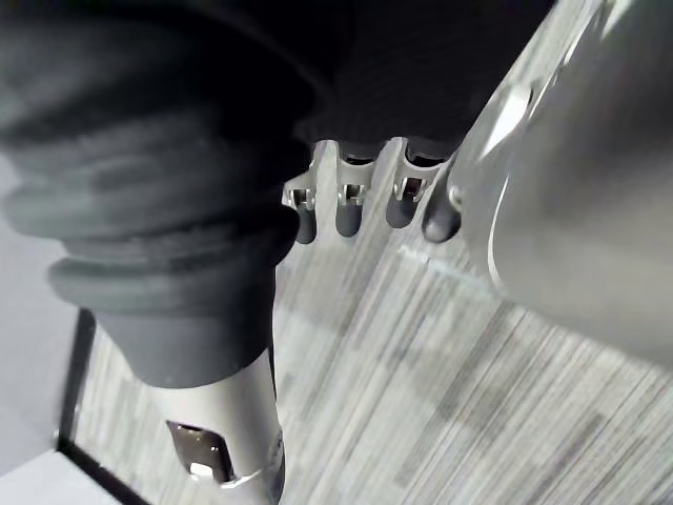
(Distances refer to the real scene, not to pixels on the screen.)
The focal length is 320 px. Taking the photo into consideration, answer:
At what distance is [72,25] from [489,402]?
0.713 m

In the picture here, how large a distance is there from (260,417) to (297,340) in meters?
0.640

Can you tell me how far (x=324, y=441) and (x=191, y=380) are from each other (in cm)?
75.1

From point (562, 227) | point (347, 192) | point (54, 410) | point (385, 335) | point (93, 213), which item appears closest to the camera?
point (93, 213)

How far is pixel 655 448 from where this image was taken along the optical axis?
1.718 feet

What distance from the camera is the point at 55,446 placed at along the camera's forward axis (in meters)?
1.006

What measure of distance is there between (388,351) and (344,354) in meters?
0.092

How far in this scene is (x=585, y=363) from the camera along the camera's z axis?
542 mm

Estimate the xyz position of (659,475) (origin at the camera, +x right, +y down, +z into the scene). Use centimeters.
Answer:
(57.3, 35.7, 52.6)

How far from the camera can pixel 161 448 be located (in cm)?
87.5

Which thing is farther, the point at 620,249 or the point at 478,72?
the point at 620,249

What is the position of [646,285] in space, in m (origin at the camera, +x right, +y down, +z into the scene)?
(0.117, 0.007, 0.116)

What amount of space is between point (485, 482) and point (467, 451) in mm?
68

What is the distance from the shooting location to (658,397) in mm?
514

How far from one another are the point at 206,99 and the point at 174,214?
0.66 inches

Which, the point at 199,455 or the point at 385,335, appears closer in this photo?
the point at 199,455

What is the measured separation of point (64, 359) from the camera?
91.8cm

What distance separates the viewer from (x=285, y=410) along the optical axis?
2.402ft

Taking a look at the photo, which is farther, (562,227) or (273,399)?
(562,227)

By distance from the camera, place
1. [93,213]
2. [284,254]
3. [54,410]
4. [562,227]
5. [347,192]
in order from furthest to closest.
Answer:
[54,410] > [347,192] > [562,227] > [284,254] > [93,213]

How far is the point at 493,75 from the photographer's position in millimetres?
74

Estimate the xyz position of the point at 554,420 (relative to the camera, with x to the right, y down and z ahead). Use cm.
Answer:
(40.8, 27.4, 56.9)

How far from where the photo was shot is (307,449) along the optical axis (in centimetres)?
73.1
